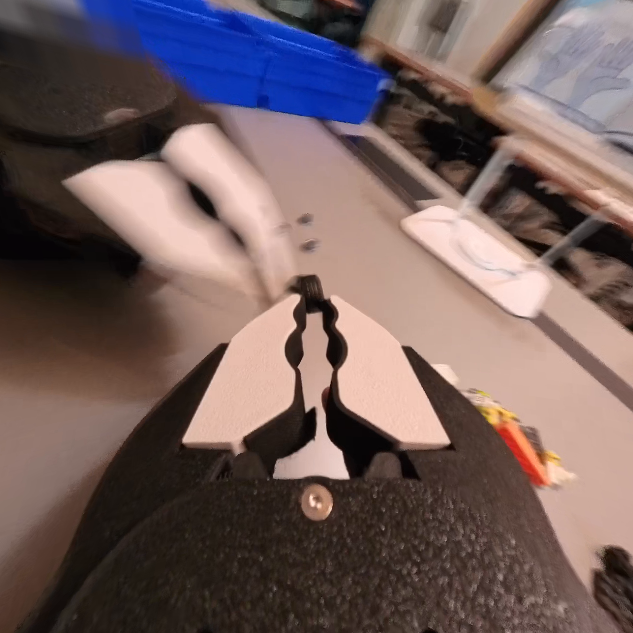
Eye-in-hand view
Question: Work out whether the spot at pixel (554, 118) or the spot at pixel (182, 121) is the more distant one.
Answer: the spot at pixel (554, 118)

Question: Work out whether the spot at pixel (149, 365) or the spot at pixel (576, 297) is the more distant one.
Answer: the spot at pixel (576, 297)

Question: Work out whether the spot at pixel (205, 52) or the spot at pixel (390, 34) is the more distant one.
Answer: the spot at pixel (390, 34)

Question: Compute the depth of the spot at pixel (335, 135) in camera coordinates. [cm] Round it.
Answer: 59 cm

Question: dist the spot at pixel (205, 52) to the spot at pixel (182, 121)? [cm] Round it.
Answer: 45 cm

